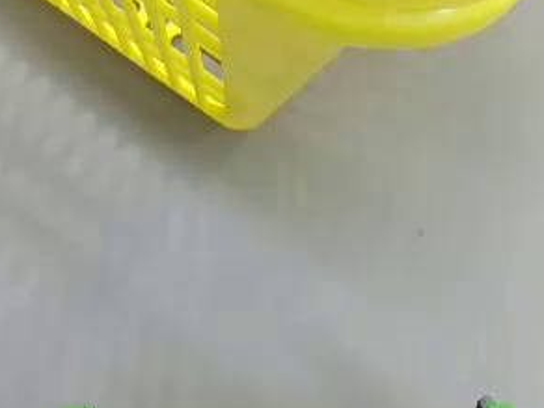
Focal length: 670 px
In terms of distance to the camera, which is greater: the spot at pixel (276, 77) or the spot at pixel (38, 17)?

The spot at pixel (38, 17)

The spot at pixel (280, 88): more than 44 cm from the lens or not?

No

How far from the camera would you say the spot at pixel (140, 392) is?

24.1 cm

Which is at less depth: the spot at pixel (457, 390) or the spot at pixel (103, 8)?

The spot at pixel (103, 8)

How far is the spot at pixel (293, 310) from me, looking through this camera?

25.5 cm

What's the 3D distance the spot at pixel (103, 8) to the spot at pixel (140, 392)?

13.7 cm

